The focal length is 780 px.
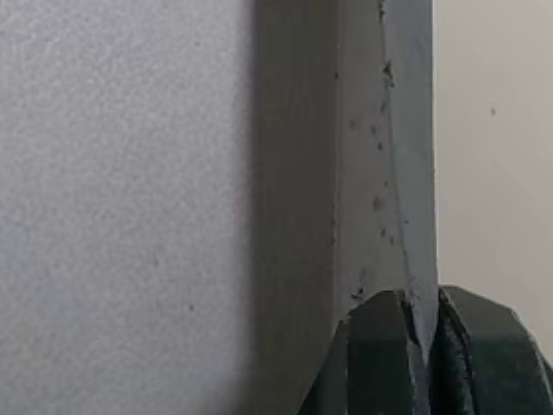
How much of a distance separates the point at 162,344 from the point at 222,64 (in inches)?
1.66

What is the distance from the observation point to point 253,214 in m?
0.108

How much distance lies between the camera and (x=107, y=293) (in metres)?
0.098

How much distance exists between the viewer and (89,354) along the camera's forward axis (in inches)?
3.74

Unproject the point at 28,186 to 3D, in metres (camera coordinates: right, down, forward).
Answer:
(-0.031, -0.002, 0.101)

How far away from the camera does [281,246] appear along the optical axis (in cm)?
10.7

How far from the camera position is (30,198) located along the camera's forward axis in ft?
0.329

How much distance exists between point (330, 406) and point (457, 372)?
0.042ft

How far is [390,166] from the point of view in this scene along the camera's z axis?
9.4cm

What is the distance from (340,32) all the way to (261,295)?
0.041 m

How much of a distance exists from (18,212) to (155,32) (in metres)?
0.033

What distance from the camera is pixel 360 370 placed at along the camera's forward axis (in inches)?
2.85

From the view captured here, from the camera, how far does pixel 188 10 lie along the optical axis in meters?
0.117

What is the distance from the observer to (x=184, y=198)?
0.106 meters

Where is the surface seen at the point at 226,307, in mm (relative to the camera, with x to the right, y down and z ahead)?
(-6, 13, 101)

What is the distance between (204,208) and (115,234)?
0.040ft

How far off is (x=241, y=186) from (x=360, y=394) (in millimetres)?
45

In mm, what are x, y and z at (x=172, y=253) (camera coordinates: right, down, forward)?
(-13, 6, 102)
